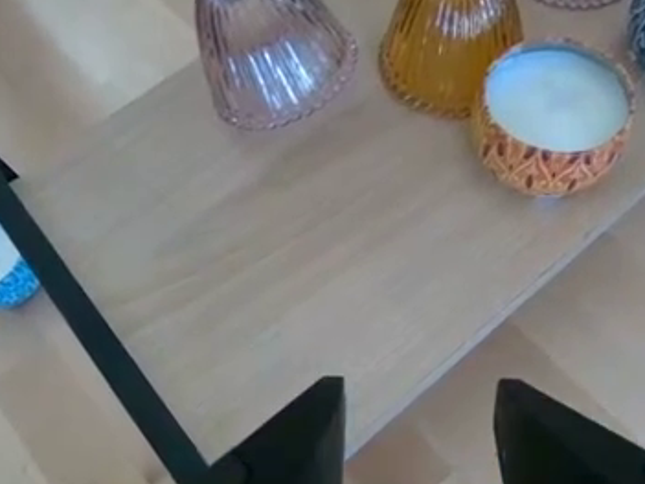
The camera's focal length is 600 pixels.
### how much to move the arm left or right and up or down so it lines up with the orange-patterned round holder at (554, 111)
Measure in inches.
right: 2.3, then up: 1.8

